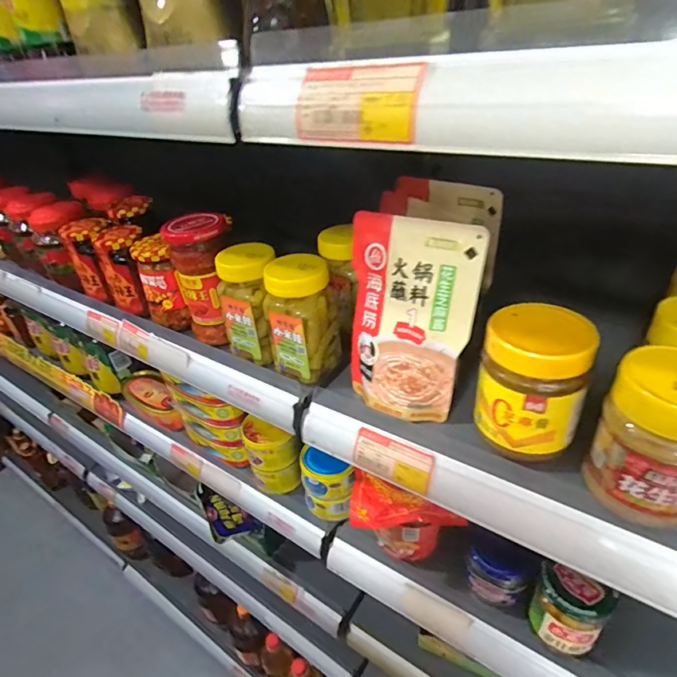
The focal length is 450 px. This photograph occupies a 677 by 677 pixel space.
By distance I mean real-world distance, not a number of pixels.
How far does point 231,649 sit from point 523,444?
1.168 m

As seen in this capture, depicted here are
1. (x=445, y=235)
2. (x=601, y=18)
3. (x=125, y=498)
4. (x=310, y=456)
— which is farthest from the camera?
(x=125, y=498)

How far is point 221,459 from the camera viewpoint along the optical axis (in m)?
0.657

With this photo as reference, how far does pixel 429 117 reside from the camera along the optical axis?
0.211 meters

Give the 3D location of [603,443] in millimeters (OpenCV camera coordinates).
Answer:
(178, 70, 304)

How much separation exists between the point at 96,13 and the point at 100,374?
57.6cm

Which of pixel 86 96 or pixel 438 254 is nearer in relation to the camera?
pixel 438 254

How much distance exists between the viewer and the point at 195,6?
0.316m

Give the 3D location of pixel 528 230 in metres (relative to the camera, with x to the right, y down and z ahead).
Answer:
(0.218, -0.124, 0.518)

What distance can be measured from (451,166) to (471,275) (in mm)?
250

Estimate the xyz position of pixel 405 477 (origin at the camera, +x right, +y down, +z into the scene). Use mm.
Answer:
(55, 113, 370)

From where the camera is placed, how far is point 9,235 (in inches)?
27.21

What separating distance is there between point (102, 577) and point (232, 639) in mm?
669

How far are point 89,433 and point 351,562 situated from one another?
0.751 metres

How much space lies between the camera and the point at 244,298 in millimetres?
443

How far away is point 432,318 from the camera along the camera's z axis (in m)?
0.351

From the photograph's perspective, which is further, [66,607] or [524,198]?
[66,607]

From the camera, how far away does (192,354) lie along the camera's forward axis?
512 mm

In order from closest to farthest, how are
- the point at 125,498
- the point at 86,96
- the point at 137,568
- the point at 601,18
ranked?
the point at 601,18 → the point at 86,96 → the point at 125,498 → the point at 137,568

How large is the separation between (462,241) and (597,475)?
186mm

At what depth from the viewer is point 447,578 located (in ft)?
1.626

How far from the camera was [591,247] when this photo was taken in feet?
1.655

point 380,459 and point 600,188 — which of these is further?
point 600,188
